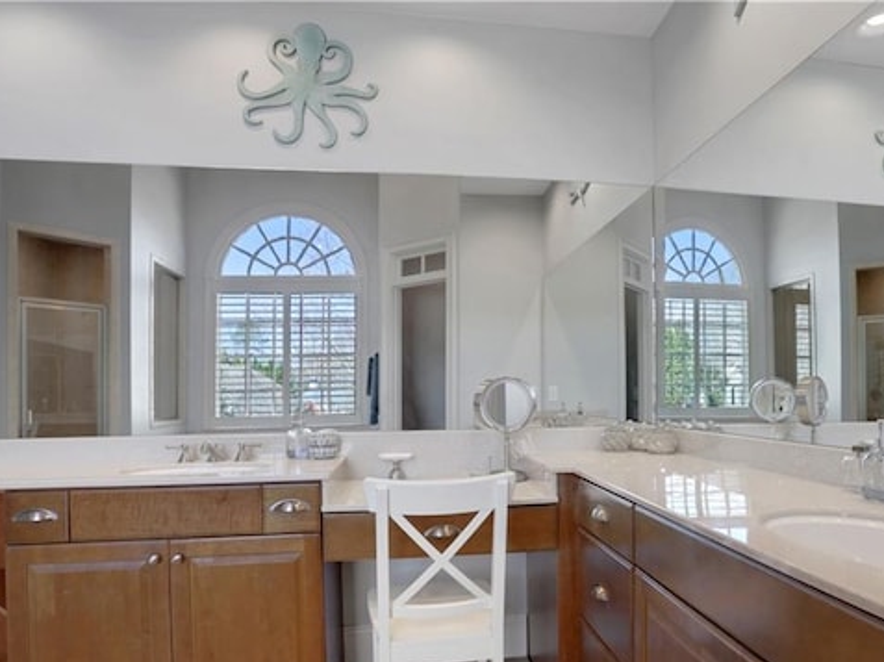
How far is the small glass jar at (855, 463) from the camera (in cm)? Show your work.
Opposite edges: (861, 441), (852, 490)
Real size ≈ 12.3 cm
Size in the image = √((861 − 852)² + (490 − 441)²) = 50 px
Focal length ≈ 580 px
Distance = focal length × real size ÷ size in the image = 580 × 12.3 ÷ 50 = 142.7 cm
